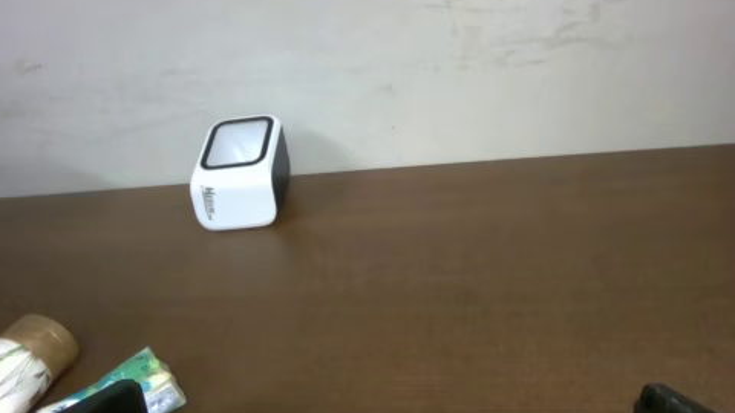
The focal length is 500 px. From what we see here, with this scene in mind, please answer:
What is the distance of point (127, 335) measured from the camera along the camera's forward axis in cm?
40.6

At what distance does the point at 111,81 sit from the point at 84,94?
0.044 metres

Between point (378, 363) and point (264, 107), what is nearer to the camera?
point (378, 363)

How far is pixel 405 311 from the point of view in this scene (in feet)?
1.260

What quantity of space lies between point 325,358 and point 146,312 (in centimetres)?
18.2

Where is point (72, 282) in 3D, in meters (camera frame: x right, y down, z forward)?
(-0.292, 0.076, 0.500)

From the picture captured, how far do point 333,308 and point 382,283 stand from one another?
4.8 centimetres

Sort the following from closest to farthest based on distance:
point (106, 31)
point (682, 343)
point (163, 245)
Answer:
1. point (682, 343)
2. point (163, 245)
3. point (106, 31)

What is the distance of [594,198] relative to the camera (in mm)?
498

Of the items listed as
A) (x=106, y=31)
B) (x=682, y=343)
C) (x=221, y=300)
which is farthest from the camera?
(x=106, y=31)

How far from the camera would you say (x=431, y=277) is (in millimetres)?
417

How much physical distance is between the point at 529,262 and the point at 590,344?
10.5 cm

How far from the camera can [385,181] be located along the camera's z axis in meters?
0.610

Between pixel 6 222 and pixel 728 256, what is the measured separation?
807mm

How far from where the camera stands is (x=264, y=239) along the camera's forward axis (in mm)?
521

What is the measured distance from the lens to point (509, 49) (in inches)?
22.02

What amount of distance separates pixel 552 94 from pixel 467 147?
0.116m

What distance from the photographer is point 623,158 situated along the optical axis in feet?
1.878

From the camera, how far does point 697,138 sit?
574 mm

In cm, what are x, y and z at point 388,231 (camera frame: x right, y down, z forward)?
(2.1, 2.6, 49.7)

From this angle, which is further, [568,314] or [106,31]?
[106,31]

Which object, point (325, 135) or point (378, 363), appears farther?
point (325, 135)

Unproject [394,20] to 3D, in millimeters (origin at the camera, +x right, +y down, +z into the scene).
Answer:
(31, -208, 564)
